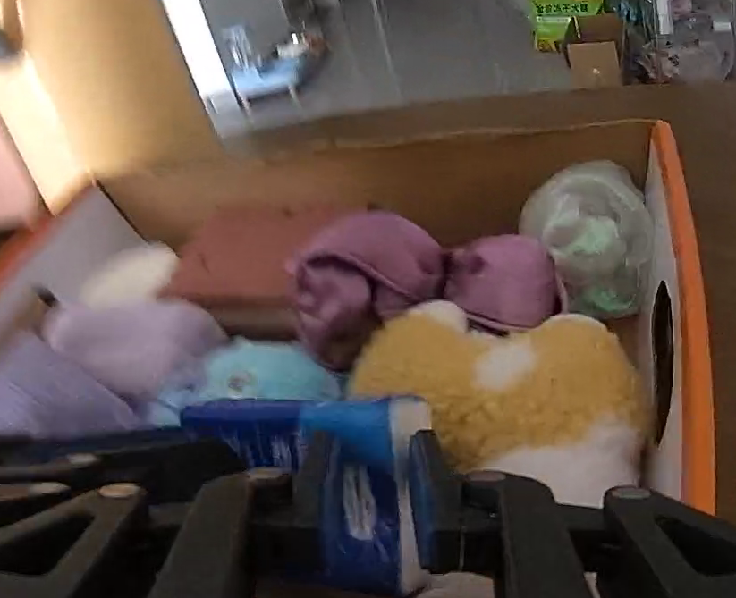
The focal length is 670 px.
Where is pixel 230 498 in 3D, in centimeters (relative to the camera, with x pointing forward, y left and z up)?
(9.7, 2.1, -3.1)

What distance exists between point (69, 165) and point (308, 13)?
3765 mm

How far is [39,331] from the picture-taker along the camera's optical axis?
13.26 inches

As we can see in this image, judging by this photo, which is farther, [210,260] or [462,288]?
[210,260]

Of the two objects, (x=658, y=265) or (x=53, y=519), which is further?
(x=658, y=265)

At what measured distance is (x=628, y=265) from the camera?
24.6 centimetres

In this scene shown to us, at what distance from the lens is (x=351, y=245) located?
0.242m

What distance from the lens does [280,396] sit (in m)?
0.238

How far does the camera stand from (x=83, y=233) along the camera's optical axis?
0.370m

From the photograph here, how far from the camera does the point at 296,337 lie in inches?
11.71

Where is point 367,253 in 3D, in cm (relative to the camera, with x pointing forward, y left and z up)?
(24.3, 0.0, 1.7)

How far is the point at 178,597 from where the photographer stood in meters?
0.069

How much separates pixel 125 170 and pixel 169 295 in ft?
0.348

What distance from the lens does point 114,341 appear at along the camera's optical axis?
293 mm

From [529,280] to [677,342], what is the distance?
64 mm

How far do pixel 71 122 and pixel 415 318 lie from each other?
11.11 inches
